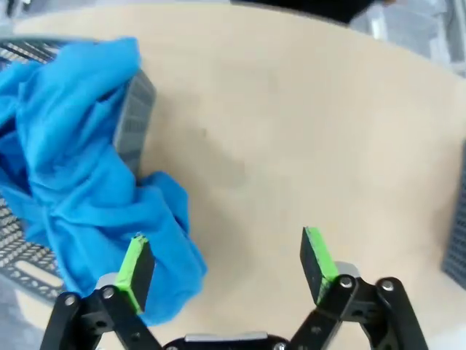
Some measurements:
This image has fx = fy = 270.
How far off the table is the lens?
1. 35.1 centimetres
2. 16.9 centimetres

1

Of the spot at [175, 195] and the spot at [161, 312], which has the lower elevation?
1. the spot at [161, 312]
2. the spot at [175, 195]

2

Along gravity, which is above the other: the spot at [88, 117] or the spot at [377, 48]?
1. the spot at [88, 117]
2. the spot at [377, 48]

1

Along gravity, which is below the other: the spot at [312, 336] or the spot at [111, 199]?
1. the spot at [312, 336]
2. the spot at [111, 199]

2

